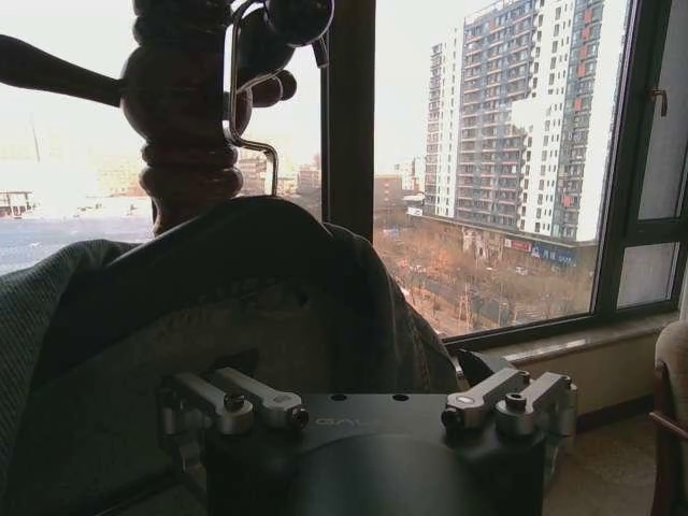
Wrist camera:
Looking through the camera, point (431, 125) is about 1.36 m away.
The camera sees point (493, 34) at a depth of 1.36 m.
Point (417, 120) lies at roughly 1.34 m from the camera.
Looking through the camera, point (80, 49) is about 1.02 m away.
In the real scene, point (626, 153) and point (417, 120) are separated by 0.95 m, point to point.
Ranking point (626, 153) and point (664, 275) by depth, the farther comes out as point (664, 275).
